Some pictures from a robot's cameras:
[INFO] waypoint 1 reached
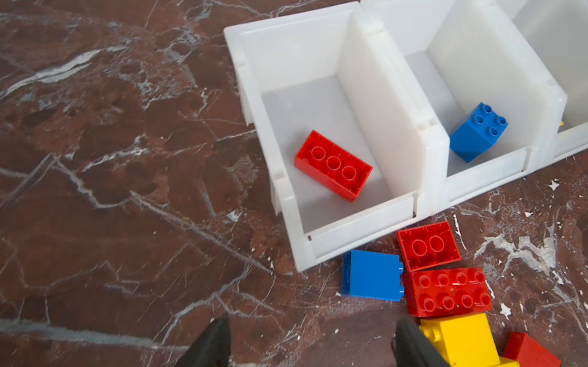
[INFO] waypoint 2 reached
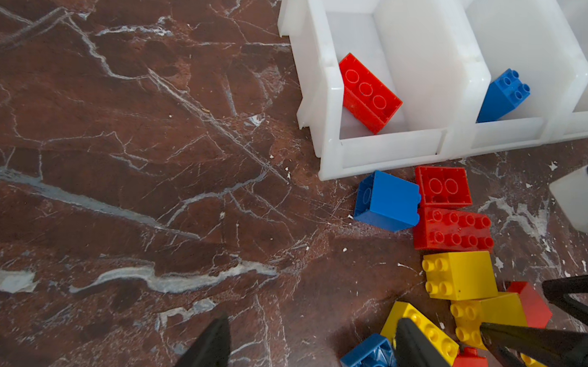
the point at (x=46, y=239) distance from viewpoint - 19.0 centimeters
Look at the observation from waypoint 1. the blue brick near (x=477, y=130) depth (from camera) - 25.0 centimeters
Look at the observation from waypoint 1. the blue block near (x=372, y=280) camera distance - 21.4 centimeters
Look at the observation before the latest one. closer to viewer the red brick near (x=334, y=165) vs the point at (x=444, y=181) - The point at (x=444, y=181)
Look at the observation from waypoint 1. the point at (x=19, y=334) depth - 22.3 centimeters
